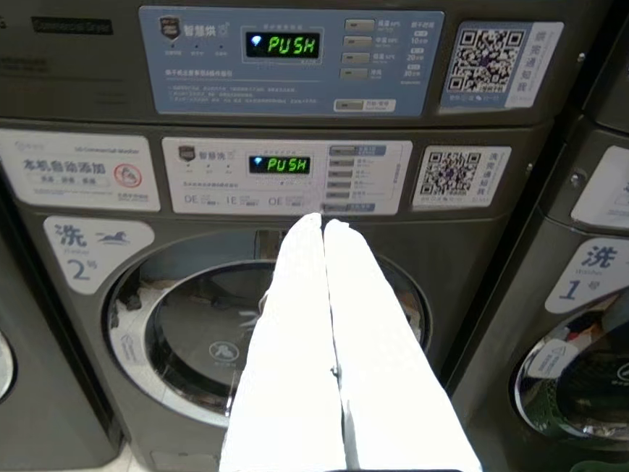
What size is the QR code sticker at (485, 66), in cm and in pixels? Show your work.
Physical size ≈ 6.3 cm
Edge pixels: (485, 93), (487, 29)
Apparent size = √((487 - 485)² + (93 - 29)²) = 64 px
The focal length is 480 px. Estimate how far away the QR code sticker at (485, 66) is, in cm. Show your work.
Distance = focal length · physical size / apparent size = 480 · 6.3 / 64 = 47.2 cm
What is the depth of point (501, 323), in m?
0.768
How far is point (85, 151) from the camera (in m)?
0.545
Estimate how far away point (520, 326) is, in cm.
75.0
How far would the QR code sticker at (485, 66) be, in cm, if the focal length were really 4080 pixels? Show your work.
Distance = focal length · physical size / apparent size = 4080 · 6.3 / 64 = 401.6 cm
